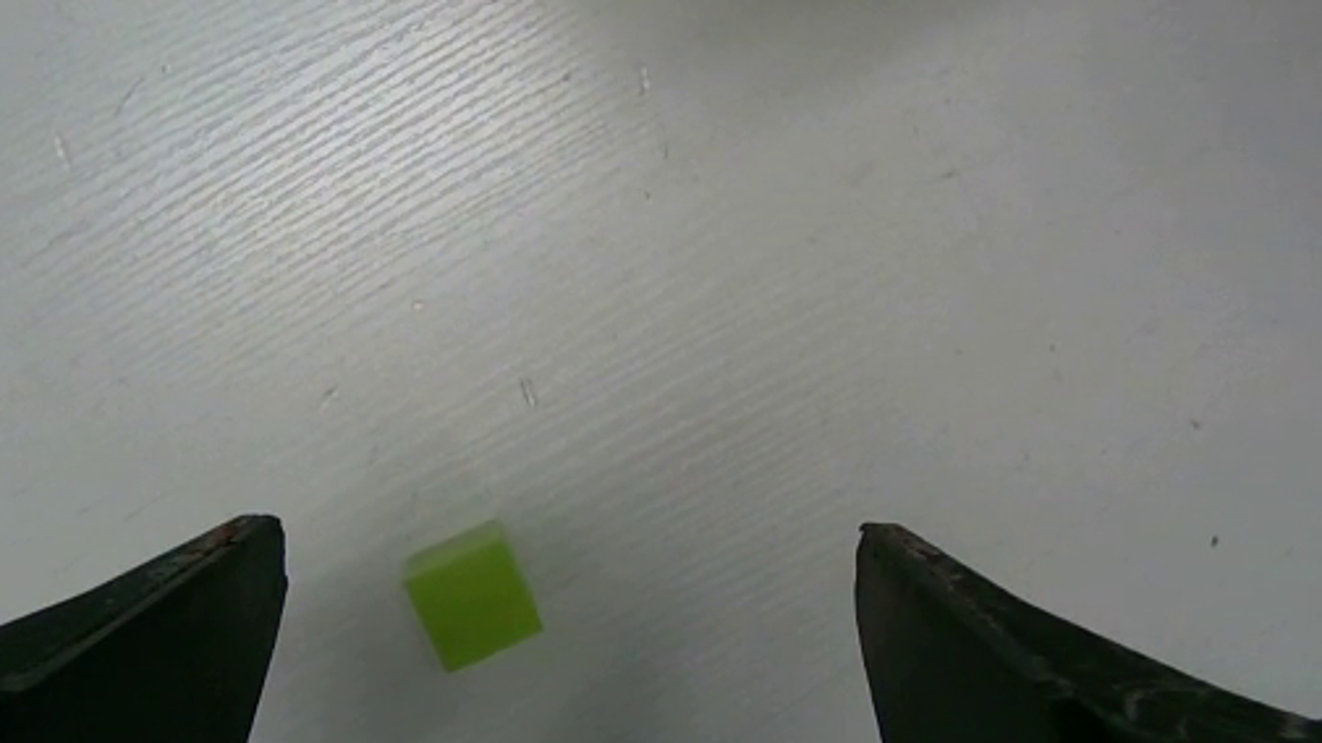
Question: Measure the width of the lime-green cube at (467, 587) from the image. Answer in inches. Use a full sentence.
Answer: The width of the lime-green cube at (467, 587) is 1.0 inches.

